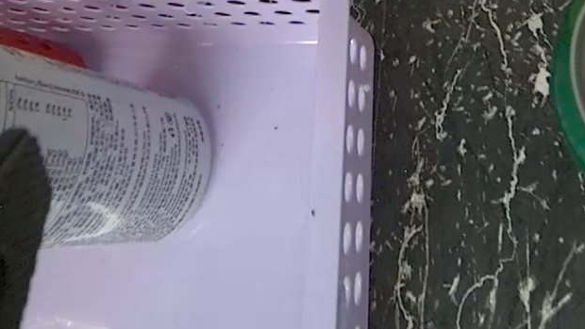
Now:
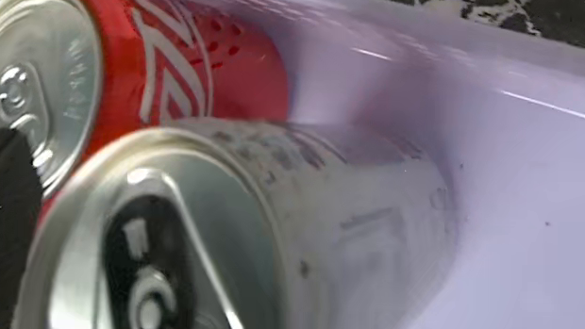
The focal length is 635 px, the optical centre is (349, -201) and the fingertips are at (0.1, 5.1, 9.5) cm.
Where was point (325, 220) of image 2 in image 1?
[1, 73]
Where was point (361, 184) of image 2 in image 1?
[63, 75]
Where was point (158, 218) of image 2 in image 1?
out of view
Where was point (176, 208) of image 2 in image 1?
out of view
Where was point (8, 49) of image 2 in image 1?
out of view
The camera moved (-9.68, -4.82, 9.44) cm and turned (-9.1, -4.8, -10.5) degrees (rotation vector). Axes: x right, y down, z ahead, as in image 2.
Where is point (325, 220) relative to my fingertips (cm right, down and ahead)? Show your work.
Match in image 1: (1, 73)
Lens distortion: small
With the camera's turn undone = (1, 73) rotated by (9.1, 4.8, 10.5) degrees = (50, -104)
Disparity in y = -104 − 220 = -324 px
Pixels from centre = -104 − (-201) = 97 px
Depth = (focal length × move down − pixels from centre × move ahead) / disparity = (635 × (-4.82) − 97 × 9.44) / (-324) = (-3060.7 − 915.68) / (-324) = -3976.38 / (-324) = 12.3 cm
Right of the camera ≈ -0.5 cm
Down from the camera ≈ 7.6 cm
Offset = (right, down, depth) − fingertips = (-0.5, 7.6, 12.3) − (0.1, 5.1, 9.5) = (-0.6, 2.5, 2.8) cm
Between the fingers? no
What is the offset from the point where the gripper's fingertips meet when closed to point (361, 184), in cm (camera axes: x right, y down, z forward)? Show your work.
Match in image 1: (63, 75)
Lens distortion: small
With the camera's turn undone = (63, 75) rotated by (9.1, 4.8, 10.5) degrees = (104, -91)
Disparity in y = -91 − 184 = -275 px
Pixels from centre = -91 − (-201) = 110 px
Depth = (focal length × move down − pixels from centre × move ahead) / disparity = (635 × (-4.82) − 110 × 9.44) / (-275) = (-3060.7 − 1038.4) / (-275) = -4099.1 / (-275) = 14.9 cm
Right of the camera ≈ 0.3 cm
Down from the camera ≈ 8.4 cm
Offset = (right, down, depth) − fingertips = (0.3, 8.4, 14.9) − (0.1, 5.1, 9.5) = (0.2, 3.3, 5.4) cm
Between the fingers? no
